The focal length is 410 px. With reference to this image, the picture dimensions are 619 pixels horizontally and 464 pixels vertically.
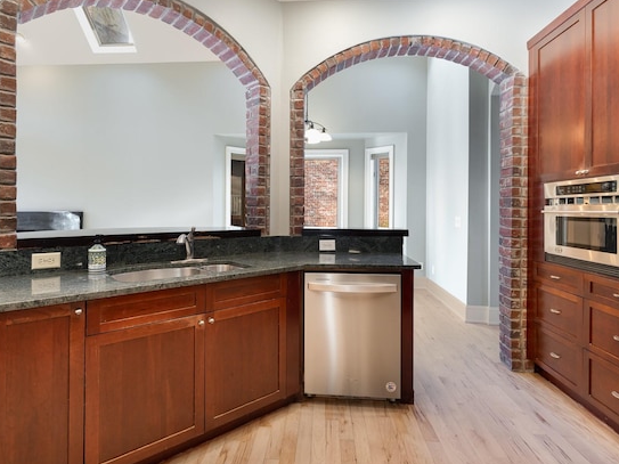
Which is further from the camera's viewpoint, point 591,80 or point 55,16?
point 55,16

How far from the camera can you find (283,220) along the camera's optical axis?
3.24 metres

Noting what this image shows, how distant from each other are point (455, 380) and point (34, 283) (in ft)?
8.93

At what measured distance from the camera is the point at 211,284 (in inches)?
81.5

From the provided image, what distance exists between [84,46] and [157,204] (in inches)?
86.2

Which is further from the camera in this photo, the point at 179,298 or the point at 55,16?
the point at 55,16

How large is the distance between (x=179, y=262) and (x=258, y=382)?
0.86m

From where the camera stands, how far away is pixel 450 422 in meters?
2.42

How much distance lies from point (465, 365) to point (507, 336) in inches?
15.4

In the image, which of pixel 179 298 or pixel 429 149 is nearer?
pixel 179 298

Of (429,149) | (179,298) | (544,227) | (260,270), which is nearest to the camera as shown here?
(179,298)

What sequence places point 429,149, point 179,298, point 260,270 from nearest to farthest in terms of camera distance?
1. point 179,298
2. point 260,270
3. point 429,149

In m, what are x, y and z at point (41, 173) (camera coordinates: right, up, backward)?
(-3.53, 0.77, -5.33)

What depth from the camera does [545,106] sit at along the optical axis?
2.95 metres

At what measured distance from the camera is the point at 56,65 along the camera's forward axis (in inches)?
209

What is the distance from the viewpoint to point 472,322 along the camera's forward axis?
452 centimetres

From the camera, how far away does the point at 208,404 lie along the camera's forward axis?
6.85 ft

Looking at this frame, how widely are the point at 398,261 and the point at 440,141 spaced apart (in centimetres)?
324

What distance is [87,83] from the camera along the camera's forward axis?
534cm

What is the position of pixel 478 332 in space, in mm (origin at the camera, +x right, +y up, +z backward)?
(1689, -1006, -4195)

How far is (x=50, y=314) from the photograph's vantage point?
5.08ft

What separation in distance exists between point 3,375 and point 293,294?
147cm

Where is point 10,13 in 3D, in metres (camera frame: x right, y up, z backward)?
(-1.44, 1.05, -1.94)
